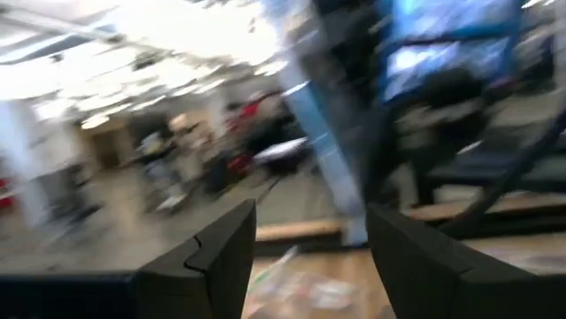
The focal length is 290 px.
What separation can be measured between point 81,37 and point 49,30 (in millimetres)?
362

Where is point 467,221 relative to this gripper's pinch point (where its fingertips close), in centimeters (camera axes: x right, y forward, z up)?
(35.3, 45.7, -10.0)

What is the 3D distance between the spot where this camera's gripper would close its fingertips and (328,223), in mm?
651

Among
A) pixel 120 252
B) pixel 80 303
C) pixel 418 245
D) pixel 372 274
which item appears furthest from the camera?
pixel 120 252

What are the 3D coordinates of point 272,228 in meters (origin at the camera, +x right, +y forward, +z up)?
(-0.035, 0.798, -0.184)

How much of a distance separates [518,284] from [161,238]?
360.8 centimetres

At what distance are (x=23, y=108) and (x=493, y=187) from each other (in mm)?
5393

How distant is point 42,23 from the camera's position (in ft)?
11.93

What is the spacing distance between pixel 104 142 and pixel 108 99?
27.03 inches

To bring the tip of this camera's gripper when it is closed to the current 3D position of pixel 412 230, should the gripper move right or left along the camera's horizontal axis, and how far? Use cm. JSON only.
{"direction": "right", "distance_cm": 2.5}

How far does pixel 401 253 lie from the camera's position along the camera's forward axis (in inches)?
3.13

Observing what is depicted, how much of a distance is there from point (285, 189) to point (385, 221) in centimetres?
411.2

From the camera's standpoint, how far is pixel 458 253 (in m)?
0.07

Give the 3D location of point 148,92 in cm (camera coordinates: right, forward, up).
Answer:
(-219.4, 454.9, 110.8)

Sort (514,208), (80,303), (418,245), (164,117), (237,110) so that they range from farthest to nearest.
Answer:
(237,110)
(164,117)
(514,208)
(418,245)
(80,303)

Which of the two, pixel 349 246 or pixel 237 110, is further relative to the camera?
pixel 237 110

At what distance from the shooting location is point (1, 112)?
3818 millimetres

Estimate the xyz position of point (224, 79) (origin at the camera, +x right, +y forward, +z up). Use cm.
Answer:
(-101.5, 473.4, 136.7)

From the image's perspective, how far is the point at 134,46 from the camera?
14.239 feet

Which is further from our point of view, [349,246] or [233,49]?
[233,49]

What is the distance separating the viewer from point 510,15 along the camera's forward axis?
929 millimetres

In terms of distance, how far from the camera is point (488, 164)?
717 millimetres

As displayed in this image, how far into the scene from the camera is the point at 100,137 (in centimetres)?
454.7

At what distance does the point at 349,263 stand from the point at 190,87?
15.299ft

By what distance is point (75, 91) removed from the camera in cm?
427.7

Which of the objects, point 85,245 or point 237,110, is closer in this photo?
point 85,245

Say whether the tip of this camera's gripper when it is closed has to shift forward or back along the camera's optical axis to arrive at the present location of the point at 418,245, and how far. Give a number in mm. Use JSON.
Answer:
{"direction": "back", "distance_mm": 38}
